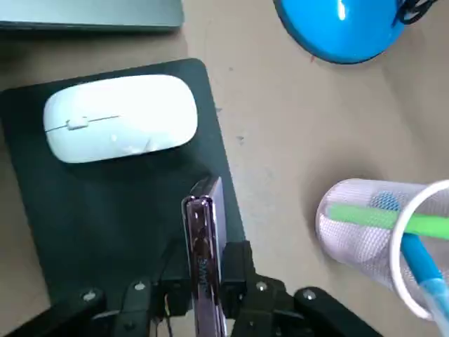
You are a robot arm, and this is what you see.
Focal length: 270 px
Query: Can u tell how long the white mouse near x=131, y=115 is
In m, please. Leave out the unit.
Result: 0.11
